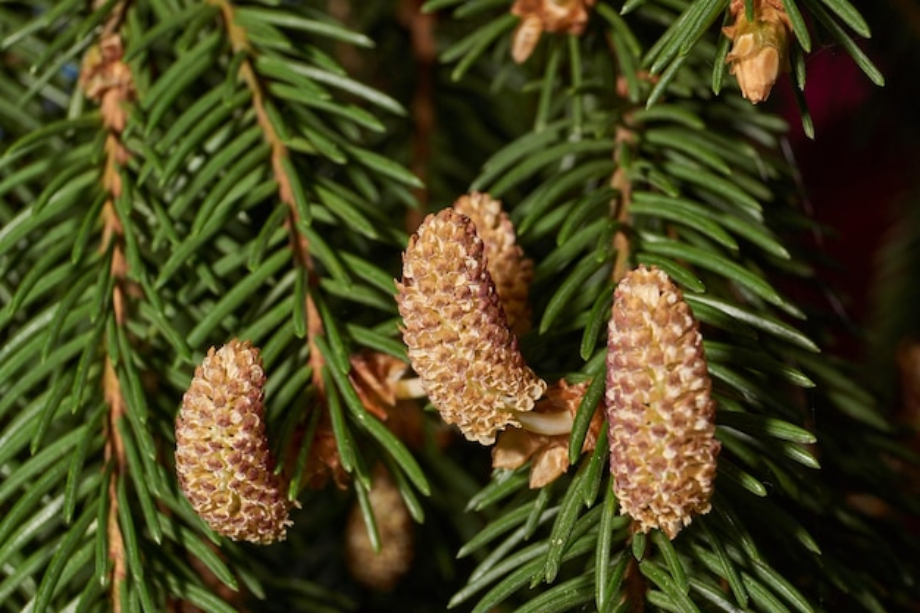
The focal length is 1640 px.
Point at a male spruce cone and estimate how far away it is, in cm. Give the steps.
Location: (659, 404)
Opposite edges: (647, 269), (670, 537)
Span in the image = √((670 - 647)² + (537 - 269)²) = 269 px
Actual span ≈ 2.4 cm
Distance from the camera = focal length · actual span / span in the image = 1640 · 2.4 / 269 = 14.6 cm
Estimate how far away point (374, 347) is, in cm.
17.9
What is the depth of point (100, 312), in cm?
18.0
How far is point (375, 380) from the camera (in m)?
0.180
